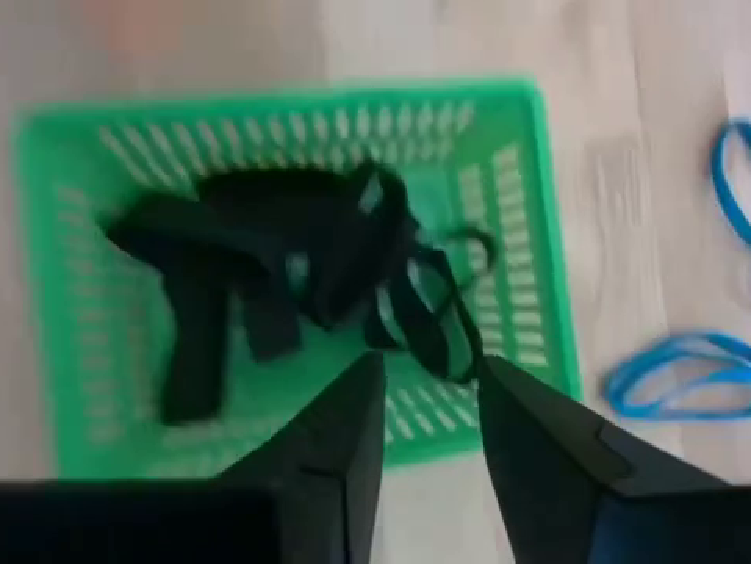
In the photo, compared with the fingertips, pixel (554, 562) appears lower.
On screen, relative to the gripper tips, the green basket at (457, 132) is higher.
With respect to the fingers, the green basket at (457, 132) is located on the right.
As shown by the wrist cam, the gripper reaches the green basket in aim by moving up.
